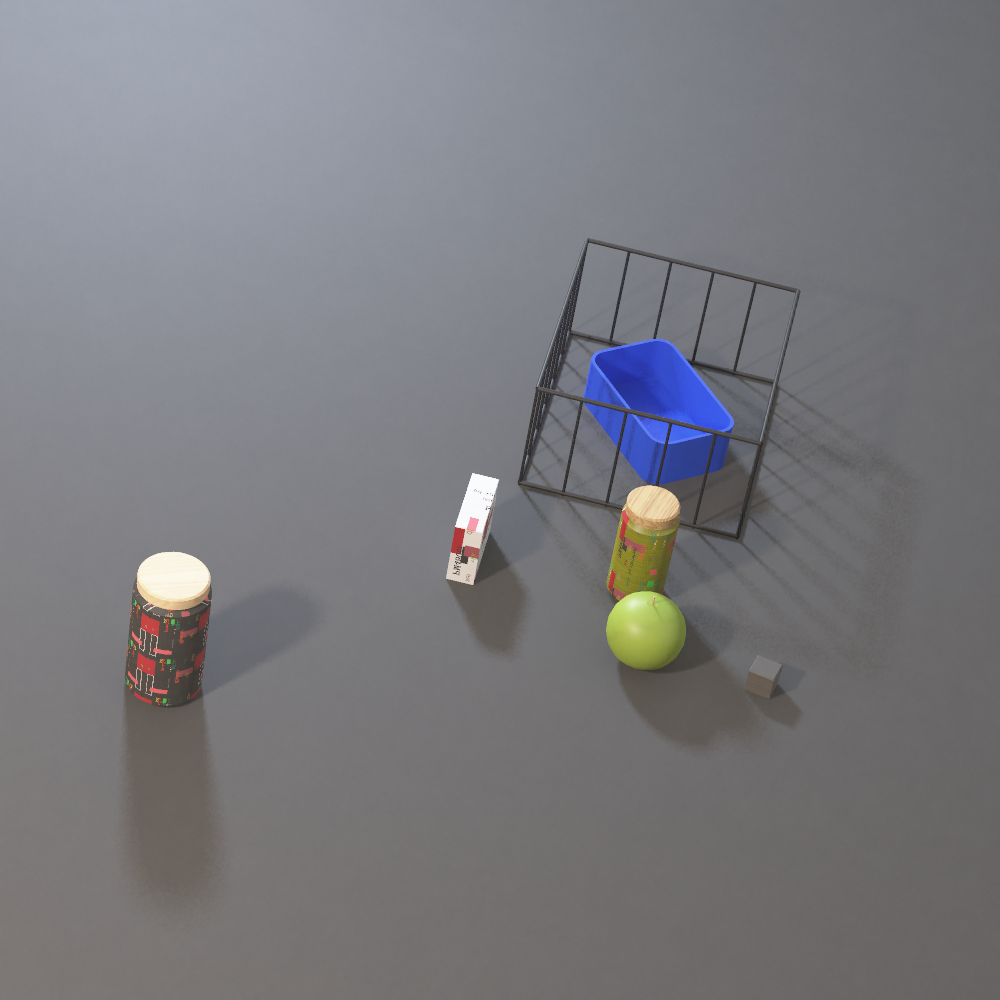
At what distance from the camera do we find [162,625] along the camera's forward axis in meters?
3.259

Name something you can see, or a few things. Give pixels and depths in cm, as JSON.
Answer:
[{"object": "bin", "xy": [662, 393], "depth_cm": 381.4}, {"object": "jar", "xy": [644, 542], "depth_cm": 347.8}]

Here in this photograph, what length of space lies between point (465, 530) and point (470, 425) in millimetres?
267

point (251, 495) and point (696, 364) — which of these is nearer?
point (251, 495)

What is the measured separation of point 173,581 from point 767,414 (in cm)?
70.8

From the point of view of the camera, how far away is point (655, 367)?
12.531 ft

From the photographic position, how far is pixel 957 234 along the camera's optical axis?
13.556 feet

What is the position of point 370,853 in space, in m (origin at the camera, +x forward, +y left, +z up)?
(3.230, 0.124, -0.338)

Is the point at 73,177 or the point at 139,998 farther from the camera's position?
the point at 73,177

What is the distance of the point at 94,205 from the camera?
3932 mm

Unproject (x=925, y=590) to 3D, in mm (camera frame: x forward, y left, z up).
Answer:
(3629, -458, -97)

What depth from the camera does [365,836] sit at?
324.5cm

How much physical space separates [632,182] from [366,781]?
109.2 centimetres

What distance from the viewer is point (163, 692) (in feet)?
10.885

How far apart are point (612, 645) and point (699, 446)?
332 millimetres

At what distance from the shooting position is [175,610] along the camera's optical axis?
3252 millimetres

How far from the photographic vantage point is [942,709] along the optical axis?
3.492 metres
